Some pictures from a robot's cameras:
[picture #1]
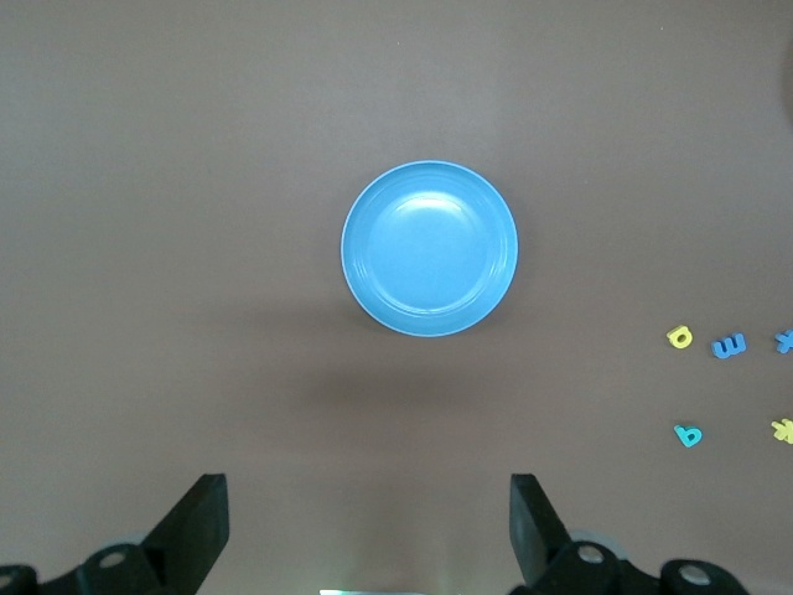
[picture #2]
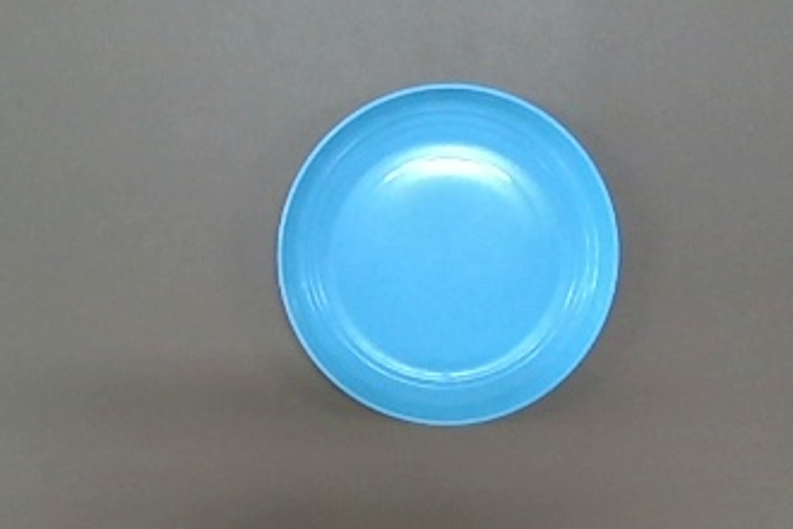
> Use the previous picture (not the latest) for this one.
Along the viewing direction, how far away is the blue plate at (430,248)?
55 cm
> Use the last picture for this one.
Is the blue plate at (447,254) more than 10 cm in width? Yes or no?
yes
